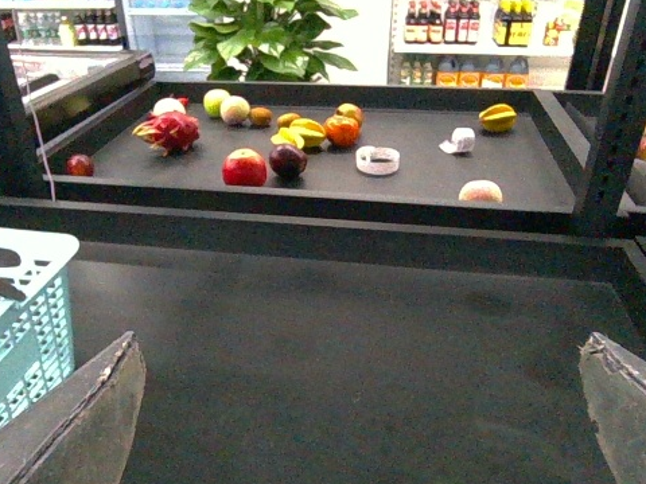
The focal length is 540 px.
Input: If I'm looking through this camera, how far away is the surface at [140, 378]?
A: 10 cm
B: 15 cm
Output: A
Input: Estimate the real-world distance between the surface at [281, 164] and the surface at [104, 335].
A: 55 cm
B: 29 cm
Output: A
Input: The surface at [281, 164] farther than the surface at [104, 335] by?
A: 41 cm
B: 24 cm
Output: A
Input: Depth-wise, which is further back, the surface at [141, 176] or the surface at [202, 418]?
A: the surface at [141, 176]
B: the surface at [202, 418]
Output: A
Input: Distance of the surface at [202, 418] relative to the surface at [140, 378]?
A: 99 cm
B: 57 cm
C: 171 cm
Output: B
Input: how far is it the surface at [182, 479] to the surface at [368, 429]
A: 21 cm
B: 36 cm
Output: A
